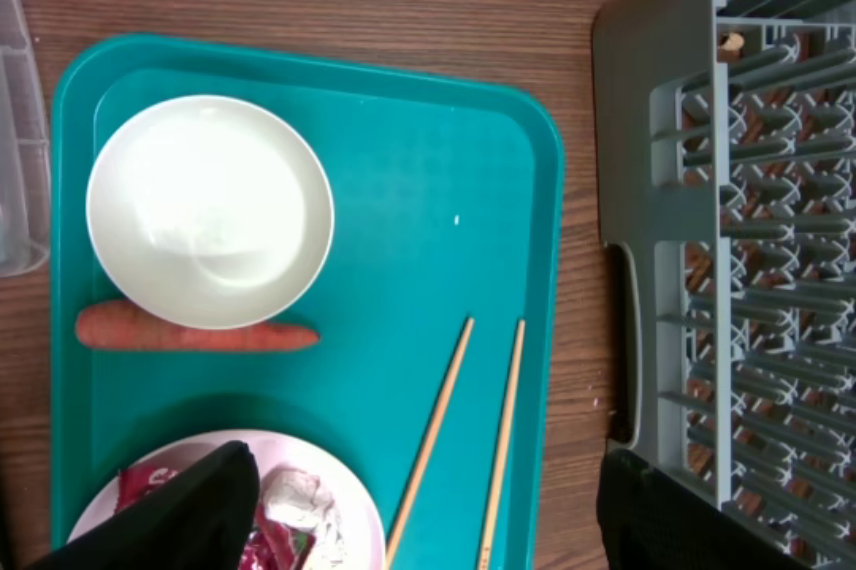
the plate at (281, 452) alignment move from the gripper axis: left 9 cm, then down 16 cm
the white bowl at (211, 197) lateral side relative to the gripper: left
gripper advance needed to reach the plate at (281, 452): 17 cm
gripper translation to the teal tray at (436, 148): right 0 cm, then up 0 cm, then forward 27 cm
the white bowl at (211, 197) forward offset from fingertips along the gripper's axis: 22 cm
